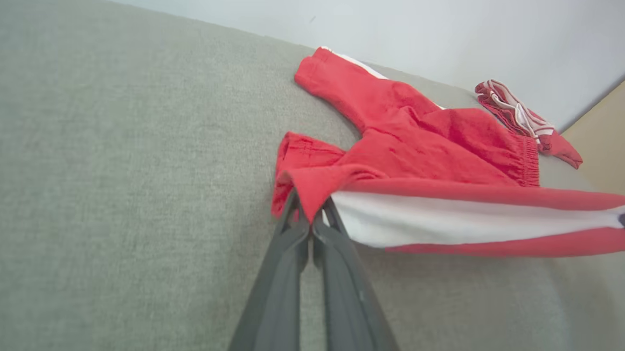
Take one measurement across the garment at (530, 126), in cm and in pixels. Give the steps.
Physical size ≈ 23.2 cm
Edge pixels: (479, 84), (578, 166)
Apparent size = √((578 - 479)² + (166 - 84)²) = 129 px
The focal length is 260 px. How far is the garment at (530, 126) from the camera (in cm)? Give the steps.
Depth = focal length · physical size / apparent size = 260 · 23.2 / 129 = 46.8 cm
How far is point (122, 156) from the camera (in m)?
0.160
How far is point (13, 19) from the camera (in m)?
0.217
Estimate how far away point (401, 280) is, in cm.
17.7
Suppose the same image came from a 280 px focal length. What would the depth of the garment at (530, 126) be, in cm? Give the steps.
Depth = focal length · physical size / apparent size = 280 · 23.2 / 129 = 50.4 cm
